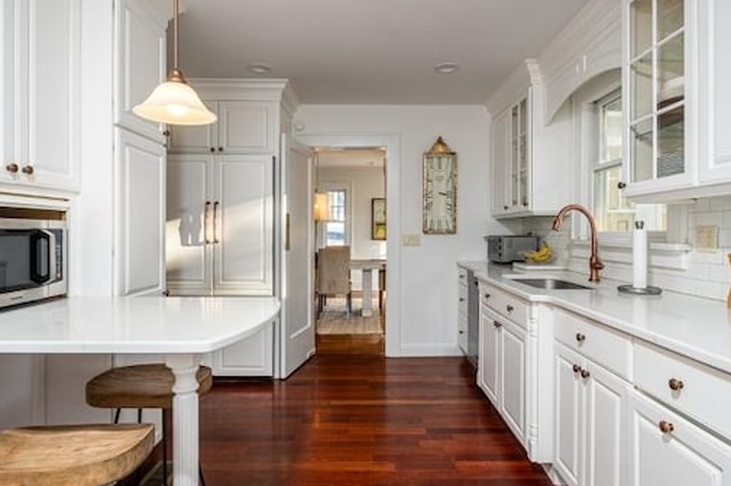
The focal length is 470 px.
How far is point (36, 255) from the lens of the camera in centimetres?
185

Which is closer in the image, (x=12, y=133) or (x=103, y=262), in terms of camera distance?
(x=12, y=133)

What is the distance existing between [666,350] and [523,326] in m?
1.07

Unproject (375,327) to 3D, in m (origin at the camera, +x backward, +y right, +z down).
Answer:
(-5.85, 0.13, 1.05)

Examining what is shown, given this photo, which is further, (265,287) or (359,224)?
(359,224)

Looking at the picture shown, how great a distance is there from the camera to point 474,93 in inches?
163

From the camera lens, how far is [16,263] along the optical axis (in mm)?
1770

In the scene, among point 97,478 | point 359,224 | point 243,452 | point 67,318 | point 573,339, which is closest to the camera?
point 97,478

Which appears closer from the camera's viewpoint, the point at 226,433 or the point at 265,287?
the point at 226,433

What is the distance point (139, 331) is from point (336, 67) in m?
2.67

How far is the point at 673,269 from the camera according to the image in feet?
6.92

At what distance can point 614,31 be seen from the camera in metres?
2.36

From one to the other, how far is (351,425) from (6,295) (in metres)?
1.89

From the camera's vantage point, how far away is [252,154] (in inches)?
152

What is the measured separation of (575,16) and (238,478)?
9.95 feet

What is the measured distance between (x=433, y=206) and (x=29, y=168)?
3318 millimetres

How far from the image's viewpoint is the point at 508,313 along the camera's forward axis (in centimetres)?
261

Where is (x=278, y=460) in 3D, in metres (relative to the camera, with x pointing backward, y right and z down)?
(-2.46, -0.44, 1.12)

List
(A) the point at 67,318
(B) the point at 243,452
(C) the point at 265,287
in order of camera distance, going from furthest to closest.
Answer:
(C) the point at 265,287 > (B) the point at 243,452 > (A) the point at 67,318

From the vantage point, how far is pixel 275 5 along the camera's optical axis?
2.59 meters

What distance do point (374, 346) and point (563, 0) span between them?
11.6 feet

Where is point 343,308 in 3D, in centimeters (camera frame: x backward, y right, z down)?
(-737, -33, 102)

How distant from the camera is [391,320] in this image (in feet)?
14.9
